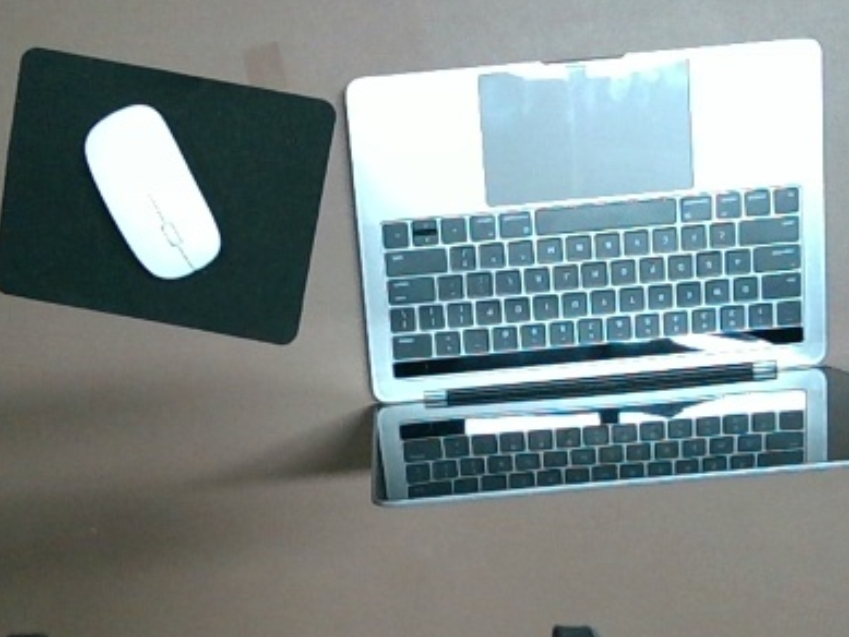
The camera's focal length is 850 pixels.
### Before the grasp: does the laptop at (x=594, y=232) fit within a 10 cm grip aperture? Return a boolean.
False

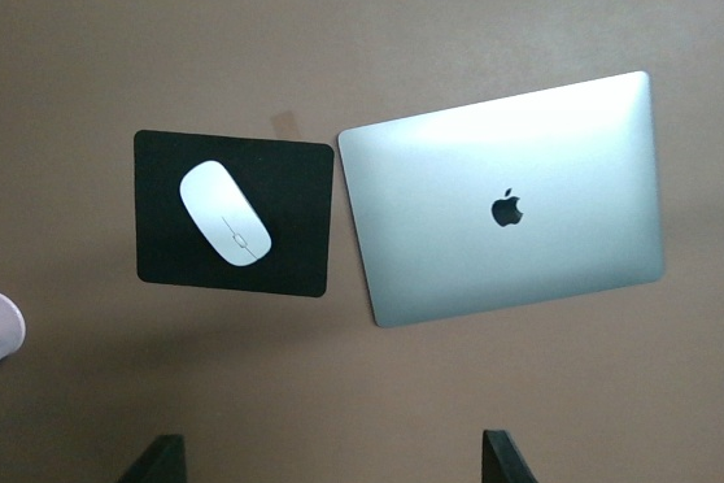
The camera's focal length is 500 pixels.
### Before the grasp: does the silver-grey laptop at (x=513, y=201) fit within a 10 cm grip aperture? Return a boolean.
False

